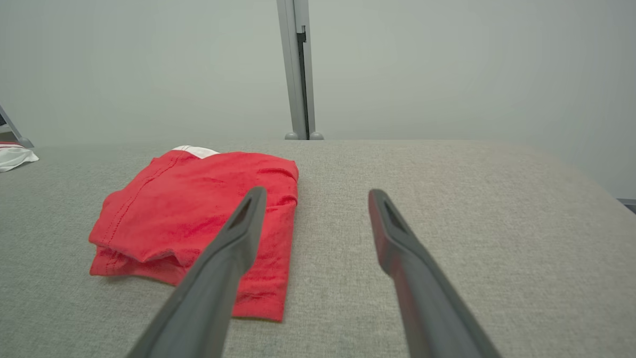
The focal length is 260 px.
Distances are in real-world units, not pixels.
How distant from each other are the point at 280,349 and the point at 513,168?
33.9 centimetres

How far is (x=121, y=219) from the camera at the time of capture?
0.196 meters

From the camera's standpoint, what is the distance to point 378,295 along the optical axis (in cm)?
19.1

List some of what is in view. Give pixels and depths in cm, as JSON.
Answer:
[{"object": "folded red garment", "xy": [193, 205], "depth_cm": 21.2}]

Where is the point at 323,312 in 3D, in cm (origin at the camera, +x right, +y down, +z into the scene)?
(0.4, 9.5, 18.3)

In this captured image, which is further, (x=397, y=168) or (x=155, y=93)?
(x=155, y=93)

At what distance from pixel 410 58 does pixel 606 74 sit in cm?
42.5

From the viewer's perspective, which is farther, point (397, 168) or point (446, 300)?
point (397, 168)

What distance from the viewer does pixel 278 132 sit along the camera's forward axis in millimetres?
724

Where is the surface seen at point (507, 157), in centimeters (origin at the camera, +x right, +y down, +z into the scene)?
(26.1, -3.0, 35.0)

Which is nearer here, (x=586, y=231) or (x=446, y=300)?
(x=446, y=300)

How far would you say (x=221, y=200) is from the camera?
221mm

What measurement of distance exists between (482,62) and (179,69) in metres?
0.720

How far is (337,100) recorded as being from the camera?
0.654 metres

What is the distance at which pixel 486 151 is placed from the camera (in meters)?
0.370

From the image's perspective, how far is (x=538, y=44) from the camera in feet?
1.700

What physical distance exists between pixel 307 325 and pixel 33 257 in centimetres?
27.3

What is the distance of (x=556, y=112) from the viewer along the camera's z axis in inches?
23.10
